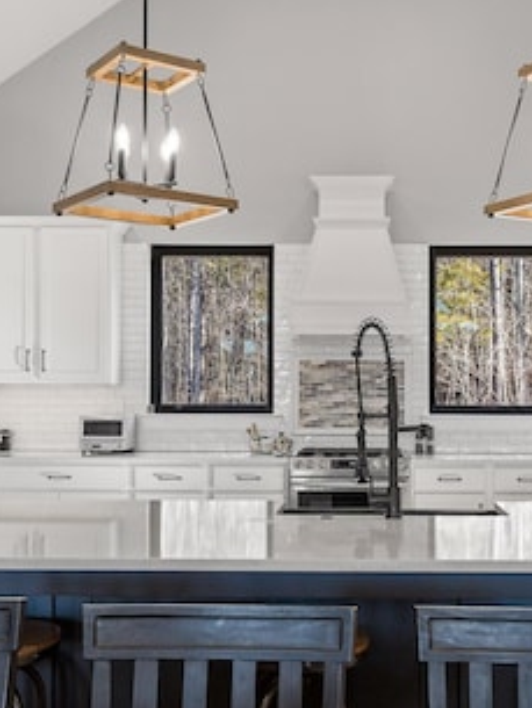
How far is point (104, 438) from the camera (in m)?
6.87
